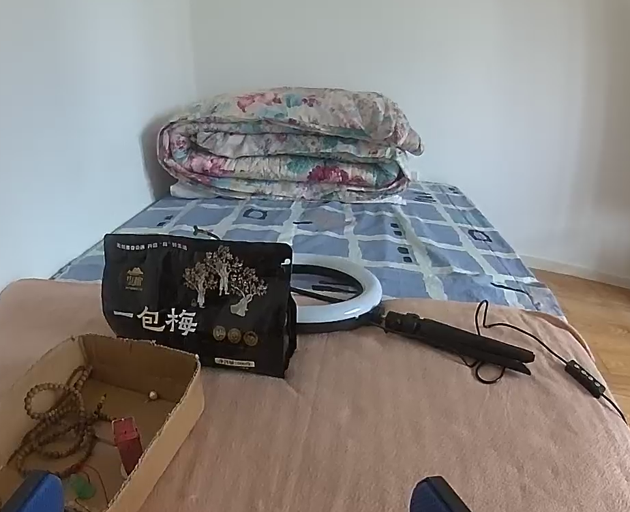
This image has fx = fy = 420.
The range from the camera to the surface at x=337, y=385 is 45.6 centimeters.
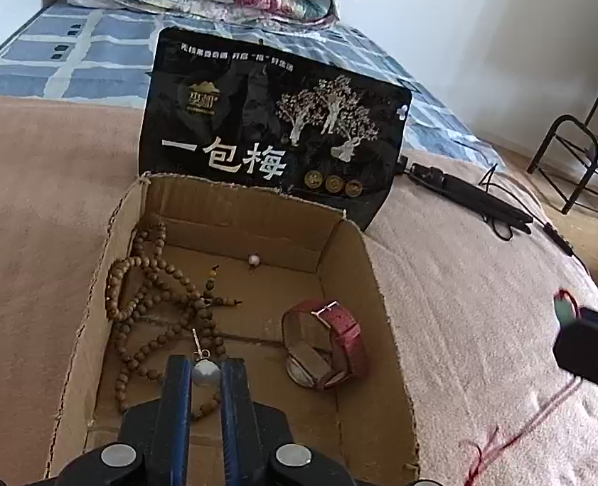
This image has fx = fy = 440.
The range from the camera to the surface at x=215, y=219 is 33.3 centimeters.
